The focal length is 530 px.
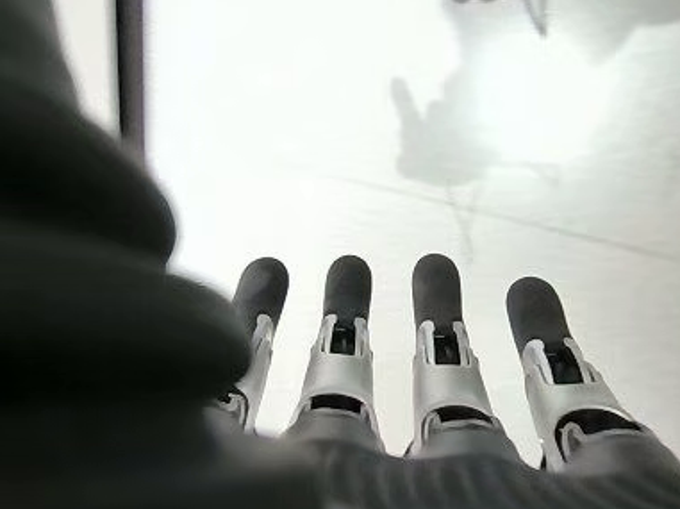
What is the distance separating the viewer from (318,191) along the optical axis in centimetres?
58.3

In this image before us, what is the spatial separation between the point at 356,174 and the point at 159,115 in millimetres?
230

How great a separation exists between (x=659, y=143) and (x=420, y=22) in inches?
9.53

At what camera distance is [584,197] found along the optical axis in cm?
51.1

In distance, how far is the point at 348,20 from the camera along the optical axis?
0.508 m

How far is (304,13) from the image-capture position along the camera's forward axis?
0.516 m

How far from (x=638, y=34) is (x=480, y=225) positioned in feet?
0.697

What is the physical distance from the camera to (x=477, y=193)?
0.538 meters

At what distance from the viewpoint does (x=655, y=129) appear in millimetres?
472

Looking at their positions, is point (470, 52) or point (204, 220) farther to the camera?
point (204, 220)

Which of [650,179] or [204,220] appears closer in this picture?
[650,179]

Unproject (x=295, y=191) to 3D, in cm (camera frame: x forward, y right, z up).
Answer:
(59.0, -5.0, 7.0)

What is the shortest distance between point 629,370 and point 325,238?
0.359 m

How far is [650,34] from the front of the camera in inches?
17.64

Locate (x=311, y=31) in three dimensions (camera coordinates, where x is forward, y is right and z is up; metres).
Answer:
(0.521, -0.028, 0.217)

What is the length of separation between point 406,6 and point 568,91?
0.167m

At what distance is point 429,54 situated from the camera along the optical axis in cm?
50.2

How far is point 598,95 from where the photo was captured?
476mm

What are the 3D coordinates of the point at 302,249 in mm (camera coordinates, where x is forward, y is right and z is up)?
(615, -44, 6)

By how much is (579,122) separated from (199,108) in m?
0.385
